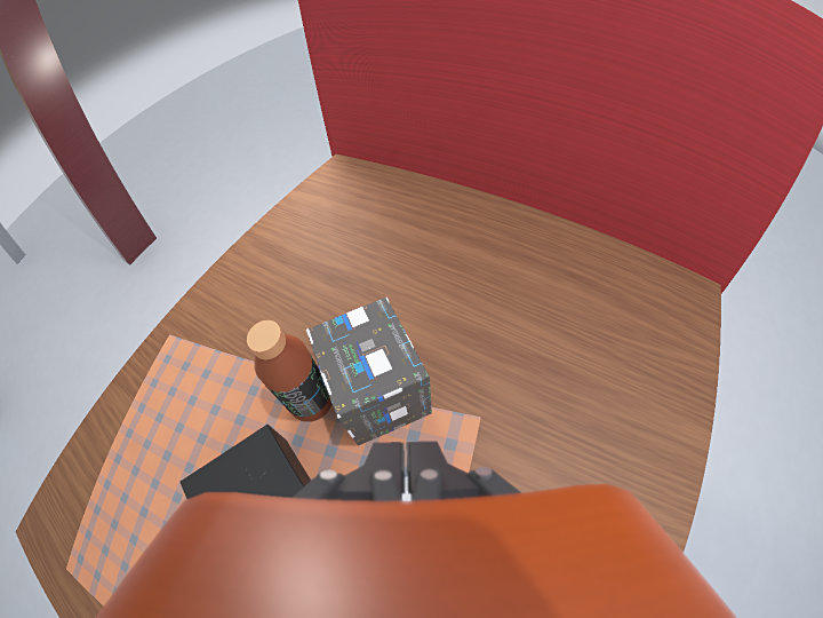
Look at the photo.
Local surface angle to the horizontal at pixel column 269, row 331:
0 deg
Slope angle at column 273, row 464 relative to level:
0 deg
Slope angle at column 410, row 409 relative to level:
90 deg
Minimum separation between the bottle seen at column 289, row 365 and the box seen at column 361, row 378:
4mm
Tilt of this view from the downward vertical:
36 deg
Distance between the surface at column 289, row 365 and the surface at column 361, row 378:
61mm
